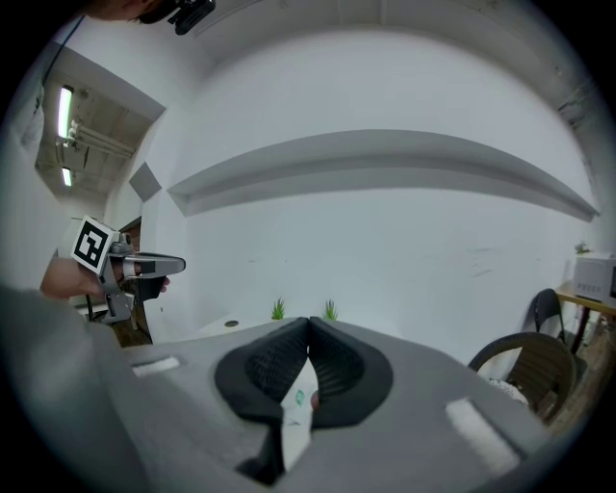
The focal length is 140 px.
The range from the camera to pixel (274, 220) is 25.1 inches.
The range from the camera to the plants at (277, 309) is 22.5 inches.
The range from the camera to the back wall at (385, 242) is 20.7 inches.
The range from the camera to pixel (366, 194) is 21.6 inches.
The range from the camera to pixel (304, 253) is 23.6 inches.
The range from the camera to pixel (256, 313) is 25.5 inches.
